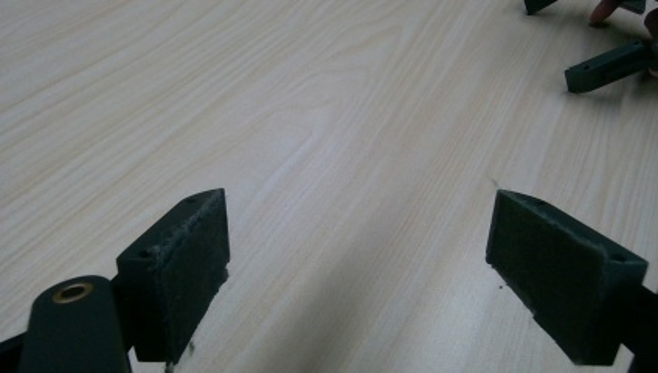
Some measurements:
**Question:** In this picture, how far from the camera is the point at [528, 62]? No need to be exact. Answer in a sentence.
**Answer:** The point at [528, 62] lies at roughly 25cm from the camera.

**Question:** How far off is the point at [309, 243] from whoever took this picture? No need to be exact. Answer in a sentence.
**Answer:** From where the picture was taken, the point at [309, 243] is about 16cm away.

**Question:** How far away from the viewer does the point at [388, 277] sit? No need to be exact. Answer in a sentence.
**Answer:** The depth of the point at [388, 277] is 16cm.

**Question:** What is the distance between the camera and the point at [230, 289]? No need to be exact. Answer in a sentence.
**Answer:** The distance from the camera to the point at [230, 289] is 15cm.

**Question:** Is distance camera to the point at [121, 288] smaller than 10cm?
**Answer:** yes

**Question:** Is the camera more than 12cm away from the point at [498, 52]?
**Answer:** yes

